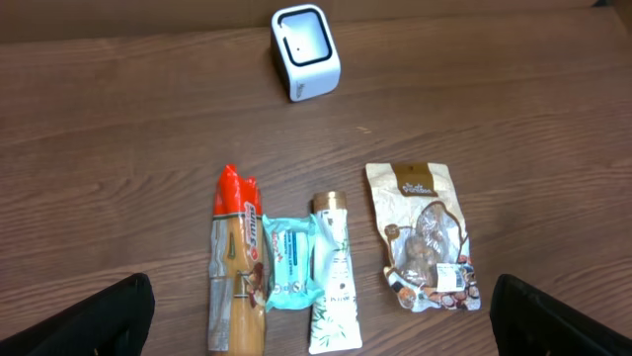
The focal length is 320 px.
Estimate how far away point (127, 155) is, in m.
0.47
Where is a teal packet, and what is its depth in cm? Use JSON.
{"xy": [292, 232], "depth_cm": 44.4}
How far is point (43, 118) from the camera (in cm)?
46.7
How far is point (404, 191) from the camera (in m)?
0.49
